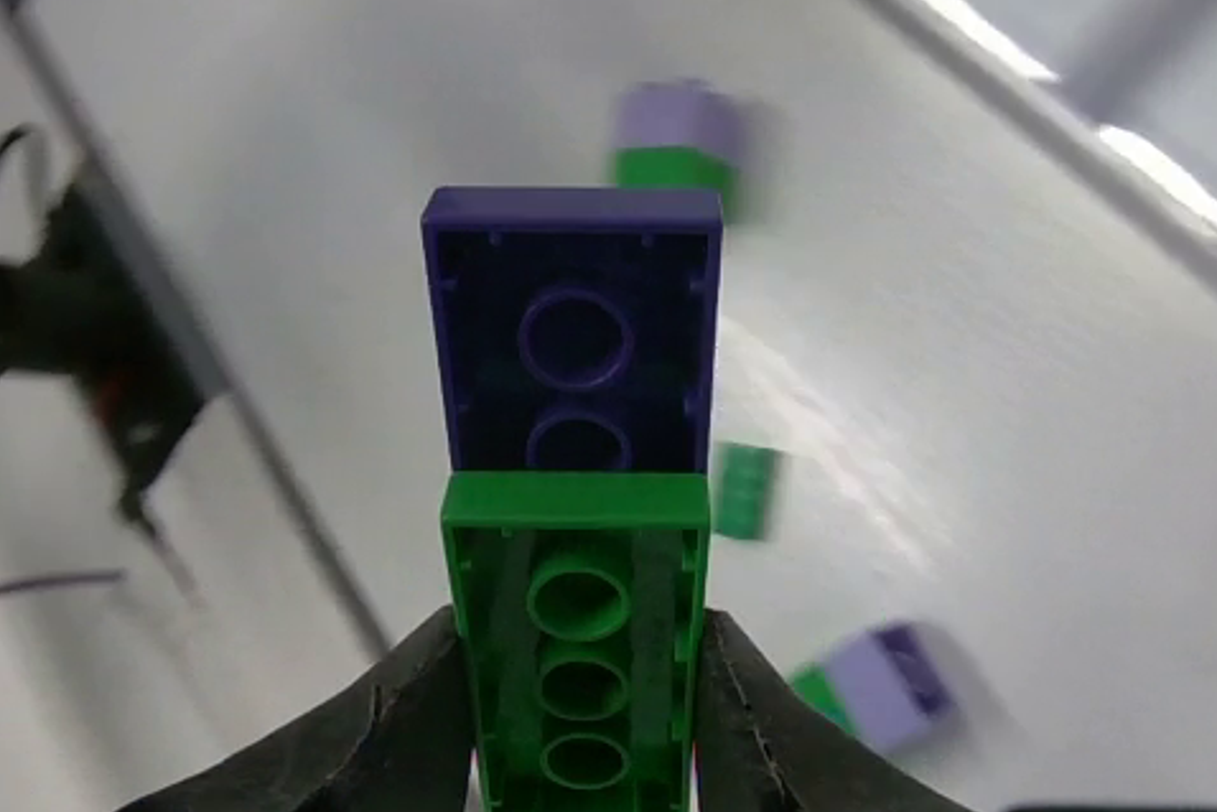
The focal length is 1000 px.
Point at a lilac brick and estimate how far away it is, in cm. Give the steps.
Pixel: (665, 113)
Opposite edges: (619, 109), (743, 128)
Size in pixels = √((743 - 619)² + (128 - 109)²) = 125 px
Real size ≈ 4.3 cm
Distance from the camera = focal length × real size / size in pixels = 1000 × 4.3 / 125 = 34.4 cm
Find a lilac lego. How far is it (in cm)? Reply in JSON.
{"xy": [576, 294], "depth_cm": 11.3}
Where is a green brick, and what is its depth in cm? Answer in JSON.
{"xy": [576, 571], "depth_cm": 12.4}
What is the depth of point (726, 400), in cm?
35.0
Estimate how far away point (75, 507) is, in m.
0.634
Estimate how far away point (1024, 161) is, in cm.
29.0
